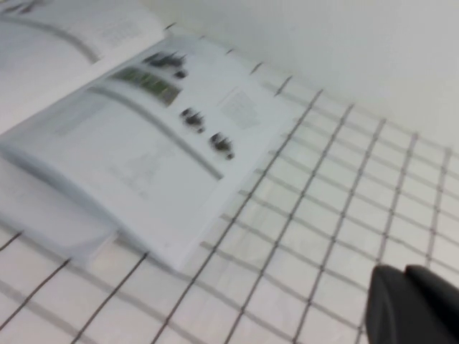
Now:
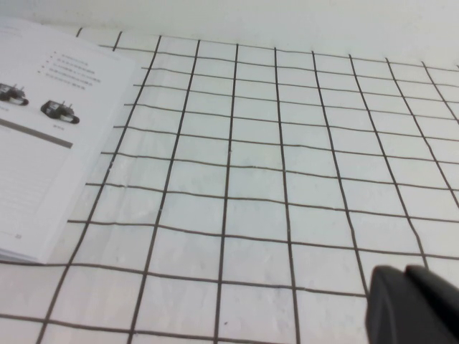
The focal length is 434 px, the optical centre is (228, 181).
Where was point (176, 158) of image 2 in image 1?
[294, 217]
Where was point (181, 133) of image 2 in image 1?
[305, 195]
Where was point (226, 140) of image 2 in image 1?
[339, 214]
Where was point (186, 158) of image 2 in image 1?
[303, 219]
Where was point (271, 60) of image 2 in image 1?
[406, 147]
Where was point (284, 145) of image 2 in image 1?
[387, 239]
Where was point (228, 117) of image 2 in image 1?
[348, 192]
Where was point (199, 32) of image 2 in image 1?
[354, 99]
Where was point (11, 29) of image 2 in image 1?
[205, 57]
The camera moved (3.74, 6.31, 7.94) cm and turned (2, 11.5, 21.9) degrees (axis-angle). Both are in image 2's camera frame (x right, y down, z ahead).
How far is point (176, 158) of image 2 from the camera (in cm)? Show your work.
In image 1: (294, 217)
Lens distortion: small
Without the rotation = (294, 217) rotated by (-2, -11.5, -21.9) degrees = (220, 221)
Shift in y = 221 - 158 = 63 px
Pixels from centre = 221 - 181 = 40 px
Depth = (focal length * move down - pixels from centre * move ahead) / shift = (434 * 6.31 - 40 * 7.94) / 63 = (2738.54 - 317.6) / 63 = 2420.94 / 63 = 38.4 cm
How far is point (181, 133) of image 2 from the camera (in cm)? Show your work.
In image 1: (305, 195)
Lens distortion: small
Without the rotation = (305, 195) rotated by (-2, -11.5, -21.9) degrees = (222, 197)
Shift in y = 197 - 133 = 64 px
Pixels from centre = 197 - 181 = 16 px
Depth = (focal length * move down - pixels from centre * move ahead) / shift = (434 * 6.31 - 16 * 7.94) / 64 = (2738.54 - 127.04) / 64 = 2611.5 / 64 = 40.8 cm
